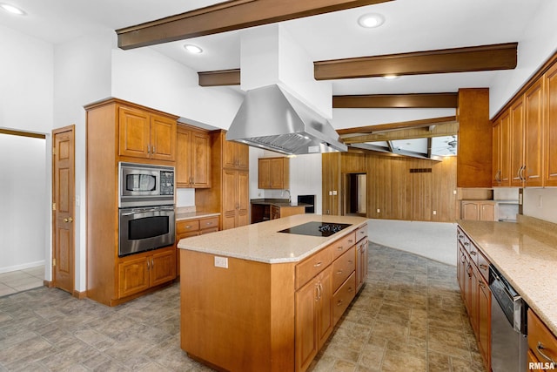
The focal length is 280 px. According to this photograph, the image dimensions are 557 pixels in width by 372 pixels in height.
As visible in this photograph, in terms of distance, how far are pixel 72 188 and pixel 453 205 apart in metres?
11.4

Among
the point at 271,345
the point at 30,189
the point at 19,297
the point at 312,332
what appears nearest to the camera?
the point at 271,345

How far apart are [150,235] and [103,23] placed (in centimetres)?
237

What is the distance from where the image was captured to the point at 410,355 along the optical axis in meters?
2.23

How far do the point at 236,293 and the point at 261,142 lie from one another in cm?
152

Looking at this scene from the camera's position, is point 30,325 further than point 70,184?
No

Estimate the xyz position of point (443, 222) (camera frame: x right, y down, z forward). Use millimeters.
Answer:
(6215, 1378, 10453)

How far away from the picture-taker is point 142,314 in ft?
9.57

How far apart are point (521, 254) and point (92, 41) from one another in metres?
4.51

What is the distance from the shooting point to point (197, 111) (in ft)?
13.4

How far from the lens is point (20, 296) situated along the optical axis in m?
3.38

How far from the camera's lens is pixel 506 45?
258 centimetres

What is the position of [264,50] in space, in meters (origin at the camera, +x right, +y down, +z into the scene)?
(-0.13, -1.23, 2.52)

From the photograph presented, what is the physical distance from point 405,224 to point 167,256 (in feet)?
29.0

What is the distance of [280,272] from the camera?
1.76 meters

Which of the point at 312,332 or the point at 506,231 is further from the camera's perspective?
the point at 506,231

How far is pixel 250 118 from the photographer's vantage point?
8.32ft

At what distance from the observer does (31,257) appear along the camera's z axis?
4629 mm

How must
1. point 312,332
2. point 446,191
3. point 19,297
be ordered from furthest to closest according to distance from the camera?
point 446,191
point 19,297
point 312,332

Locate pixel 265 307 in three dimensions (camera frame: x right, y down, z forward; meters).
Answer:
(-0.08, 0.76, 1.73)

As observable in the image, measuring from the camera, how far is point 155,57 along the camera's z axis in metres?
3.42

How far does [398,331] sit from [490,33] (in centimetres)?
279

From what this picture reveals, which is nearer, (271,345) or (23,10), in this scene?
(271,345)
